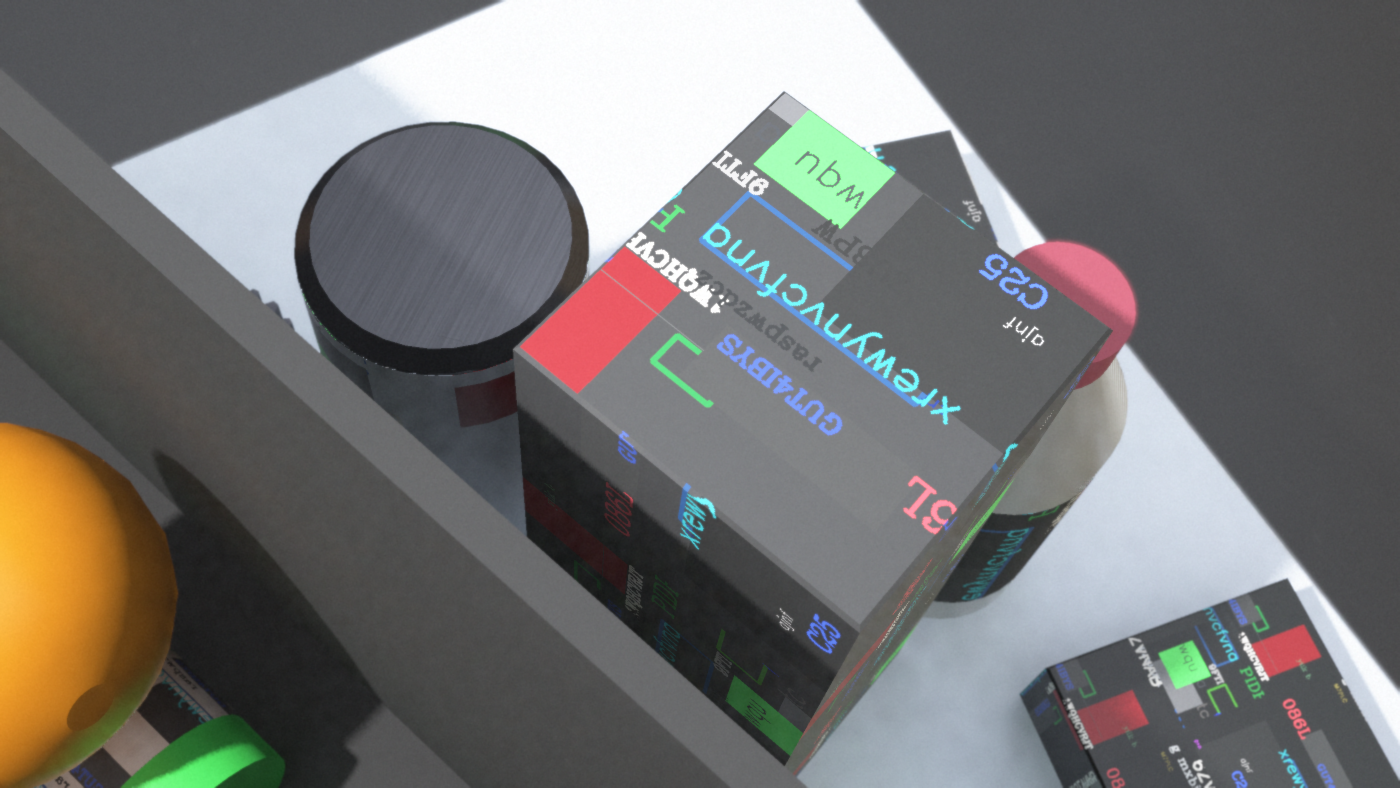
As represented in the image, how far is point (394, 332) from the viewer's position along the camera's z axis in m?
0.340

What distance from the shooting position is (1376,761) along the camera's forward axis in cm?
41.2

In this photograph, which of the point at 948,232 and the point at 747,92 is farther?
the point at 747,92

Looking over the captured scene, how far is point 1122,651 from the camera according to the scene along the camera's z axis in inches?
16.51

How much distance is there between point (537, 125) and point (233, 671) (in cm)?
19.8

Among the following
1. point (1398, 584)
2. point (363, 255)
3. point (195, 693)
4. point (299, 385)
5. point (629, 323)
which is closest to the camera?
point (299, 385)

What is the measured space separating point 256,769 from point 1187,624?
244 mm

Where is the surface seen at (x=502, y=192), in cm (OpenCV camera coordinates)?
(-4.5, -4.6, 35.7)

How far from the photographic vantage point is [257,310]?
231mm

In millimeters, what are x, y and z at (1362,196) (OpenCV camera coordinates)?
(633, -189, 1504)

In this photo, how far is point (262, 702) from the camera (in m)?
0.422

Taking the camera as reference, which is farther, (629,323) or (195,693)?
(195,693)

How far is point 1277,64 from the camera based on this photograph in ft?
5.137

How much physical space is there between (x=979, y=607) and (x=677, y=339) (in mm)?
218

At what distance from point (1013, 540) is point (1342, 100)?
4.352 feet

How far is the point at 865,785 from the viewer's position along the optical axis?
0.428m

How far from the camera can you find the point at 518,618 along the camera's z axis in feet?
0.739
